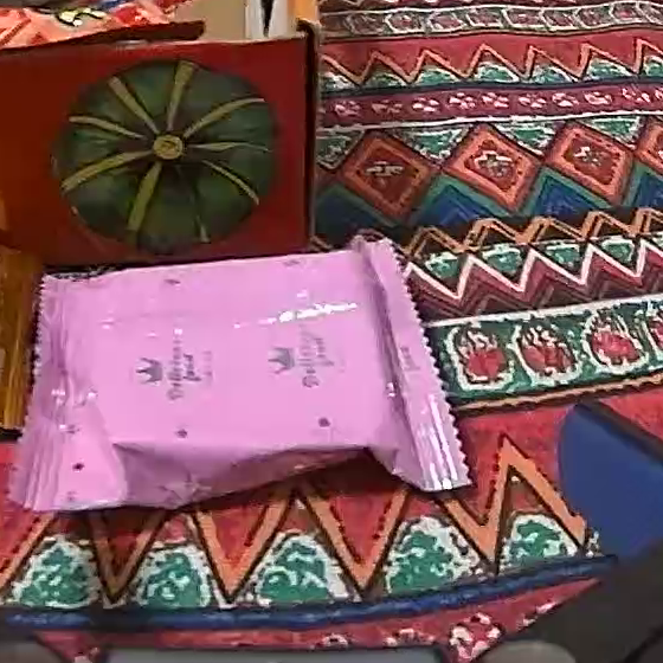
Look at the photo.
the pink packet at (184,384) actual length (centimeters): 9
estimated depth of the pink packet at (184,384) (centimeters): 19
